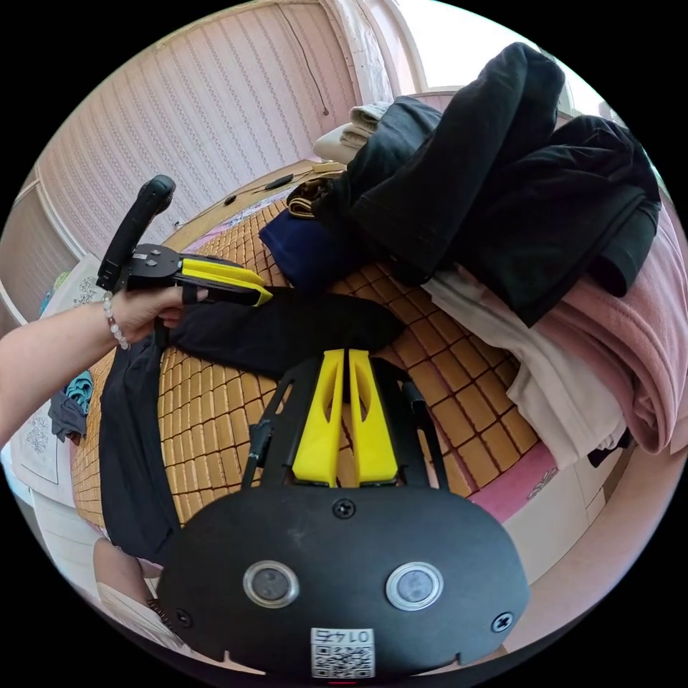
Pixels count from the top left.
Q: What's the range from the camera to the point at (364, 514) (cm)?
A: 4.2 cm.
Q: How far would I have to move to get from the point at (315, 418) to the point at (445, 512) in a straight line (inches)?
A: 2.2 in.
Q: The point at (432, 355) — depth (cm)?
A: 16.4 cm.
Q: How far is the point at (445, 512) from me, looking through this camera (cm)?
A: 4.0 cm.
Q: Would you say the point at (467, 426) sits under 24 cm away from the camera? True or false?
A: True.
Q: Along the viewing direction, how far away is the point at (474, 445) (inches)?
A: 4.8 in.
